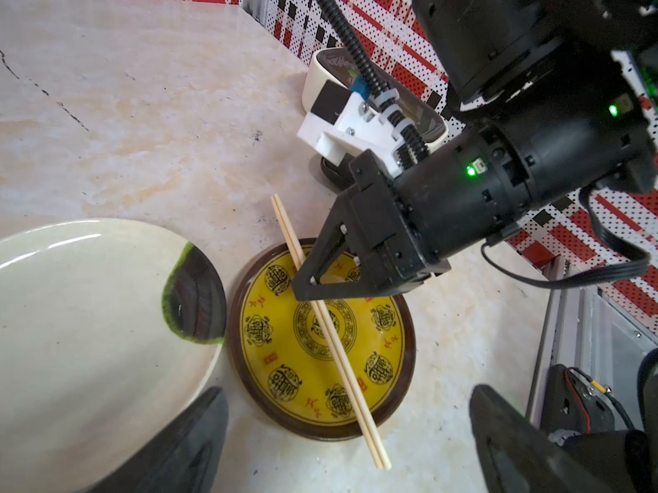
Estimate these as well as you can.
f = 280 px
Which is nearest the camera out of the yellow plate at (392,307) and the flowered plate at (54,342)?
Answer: The flowered plate is nearer.
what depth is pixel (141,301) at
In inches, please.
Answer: 7.8 inches, roughly.
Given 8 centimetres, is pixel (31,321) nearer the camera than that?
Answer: No.
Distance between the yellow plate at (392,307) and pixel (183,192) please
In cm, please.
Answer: Looks like 21.5 centimetres.
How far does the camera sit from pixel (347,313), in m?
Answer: Around 0.243 metres.
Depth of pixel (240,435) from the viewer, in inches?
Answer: Maybe 7.0 inches.
